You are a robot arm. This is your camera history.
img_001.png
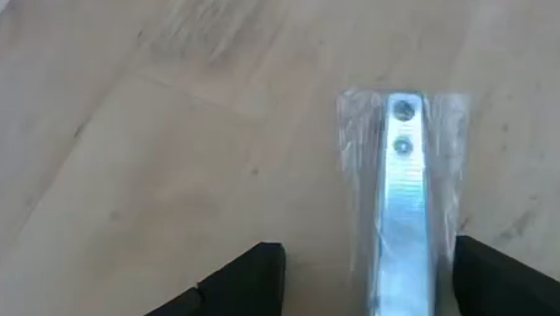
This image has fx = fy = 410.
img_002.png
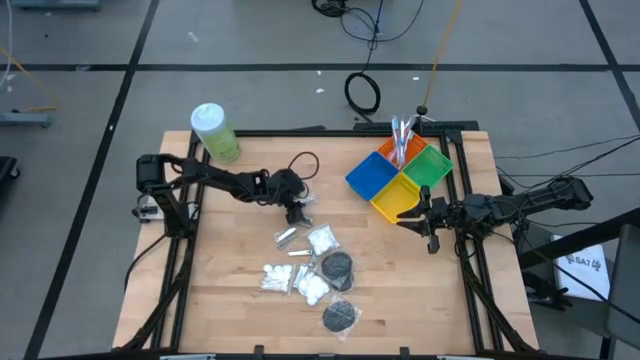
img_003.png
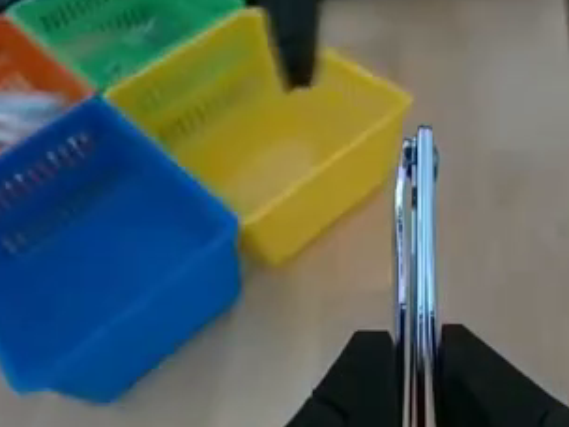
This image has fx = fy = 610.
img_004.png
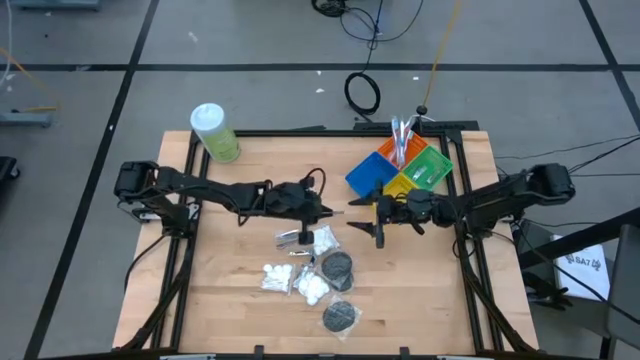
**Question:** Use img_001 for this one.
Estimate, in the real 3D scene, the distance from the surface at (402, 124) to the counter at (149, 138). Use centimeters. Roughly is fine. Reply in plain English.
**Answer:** The distance separating the surface at (402, 124) and the counter at (149, 138) is roughly 7 centimeters.

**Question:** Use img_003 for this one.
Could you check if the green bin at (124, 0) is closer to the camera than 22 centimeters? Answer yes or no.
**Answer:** no

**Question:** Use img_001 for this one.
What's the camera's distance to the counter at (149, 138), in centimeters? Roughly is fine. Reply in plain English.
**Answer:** The counter at (149, 138) sits 11 centimeters from the camera.

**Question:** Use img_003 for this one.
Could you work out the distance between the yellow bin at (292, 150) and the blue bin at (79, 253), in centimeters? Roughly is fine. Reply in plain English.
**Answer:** From the yellow bin at (292, 150) to the blue bin at (79, 253) it is 14 centimeters.

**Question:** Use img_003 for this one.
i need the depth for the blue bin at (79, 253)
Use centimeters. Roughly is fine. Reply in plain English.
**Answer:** From the lens, the blue bin at (79, 253) is about 37 centimeters away.

